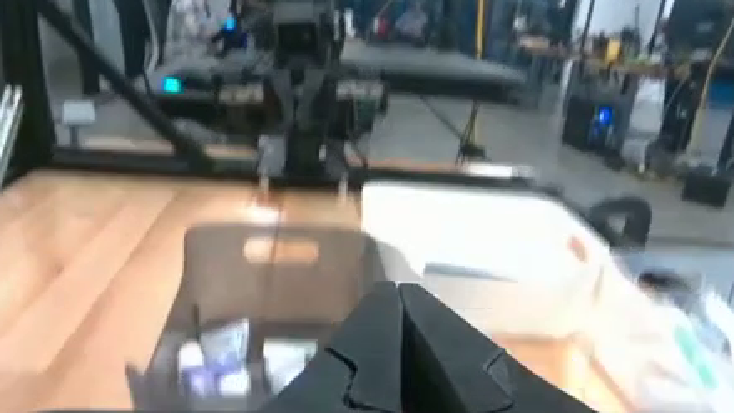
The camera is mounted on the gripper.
**Question:** How far away from the viewer does the surface at 101,147 sit, in centimeters? Number only.
**Answer:** 77.0

**Question:** Depth to the surface at 238,184, please. I need it in centimeters. Number only.
**Answer:** 72.9

**Question:** How much farther from the camera is the surface at 427,77 than the surface at 10,229, in centimeters? Number only.
**Answer:** 54.0

**Question:** Determine whether the surface at 683,295 is positioned at a distance of less than 20 centimeters from the camera. Reply YES or NO.
**Answer:** NO

**Question:** Who's closer to the camera, the surface at 276,163 or the surface at 204,407?
**Answer:** surface at 204,407

**Question:** Report the point-to-point distance between the surface at 427,77 and the surface at 10,229. I need it in centimeters. Number only.
**Answer:** 77.1

